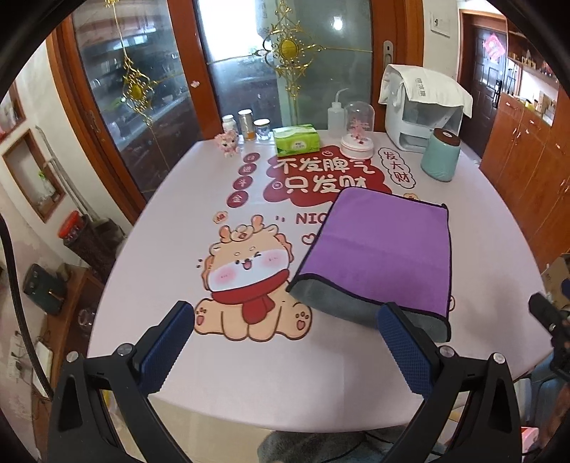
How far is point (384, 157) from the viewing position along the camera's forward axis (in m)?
0.612

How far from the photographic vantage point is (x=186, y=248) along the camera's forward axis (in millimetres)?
462

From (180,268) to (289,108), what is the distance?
2.318 feet

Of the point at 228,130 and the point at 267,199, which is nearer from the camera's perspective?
the point at 267,199

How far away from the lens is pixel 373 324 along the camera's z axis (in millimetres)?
309

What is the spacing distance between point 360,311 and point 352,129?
0.515 meters

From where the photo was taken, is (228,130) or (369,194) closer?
(369,194)

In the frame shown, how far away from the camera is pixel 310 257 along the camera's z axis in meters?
0.407

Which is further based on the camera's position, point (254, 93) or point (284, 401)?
point (254, 93)

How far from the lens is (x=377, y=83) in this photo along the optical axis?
0.599m

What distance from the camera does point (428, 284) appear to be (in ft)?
1.112

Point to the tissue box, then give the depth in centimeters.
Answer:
(296,140), 60.8 centimeters

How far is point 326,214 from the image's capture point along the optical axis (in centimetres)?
46.9

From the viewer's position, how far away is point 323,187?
539mm

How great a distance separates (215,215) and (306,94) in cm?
58.8

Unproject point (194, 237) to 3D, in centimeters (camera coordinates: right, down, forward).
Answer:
(-20.6, -0.9, 48.0)

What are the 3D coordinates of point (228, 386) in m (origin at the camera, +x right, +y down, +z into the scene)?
(-0.085, 0.226, 0.279)

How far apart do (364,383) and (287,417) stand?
0.408 ft

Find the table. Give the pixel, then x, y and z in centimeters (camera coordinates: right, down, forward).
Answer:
(214, 385), at (-11.0, 22.7, 28.1)
